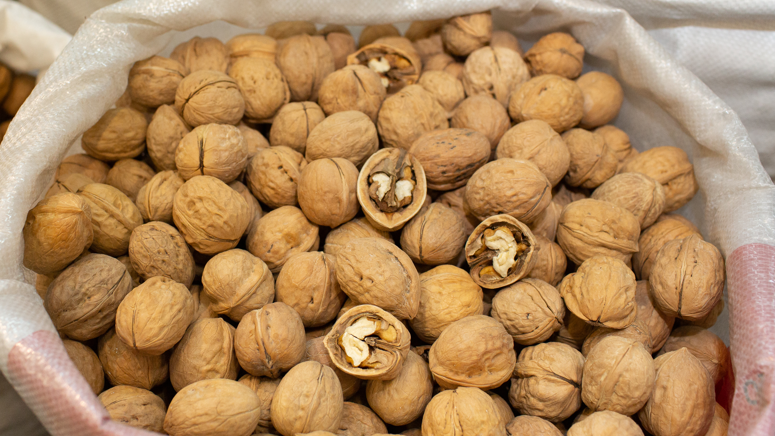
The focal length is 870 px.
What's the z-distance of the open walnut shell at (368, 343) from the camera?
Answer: Approx. 14.9 inches
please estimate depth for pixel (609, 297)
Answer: Approx. 15.1 inches
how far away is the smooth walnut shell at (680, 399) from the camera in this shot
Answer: Approx. 14.3 inches
